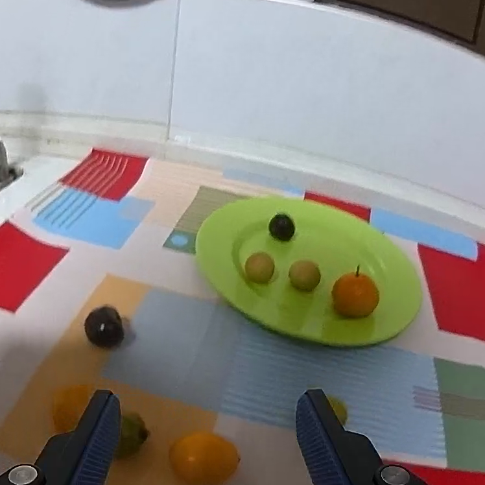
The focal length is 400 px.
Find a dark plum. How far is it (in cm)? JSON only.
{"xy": [104, 326], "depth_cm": 26.6}
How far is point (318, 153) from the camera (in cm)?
45.9
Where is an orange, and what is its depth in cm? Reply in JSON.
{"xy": [356, 294], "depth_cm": 30.4}
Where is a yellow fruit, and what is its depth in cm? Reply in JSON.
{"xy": [204, 458], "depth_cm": 19.7}
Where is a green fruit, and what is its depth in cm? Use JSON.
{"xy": [133, 433], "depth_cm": 20.8}
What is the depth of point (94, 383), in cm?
25.5
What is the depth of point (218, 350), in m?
0.289
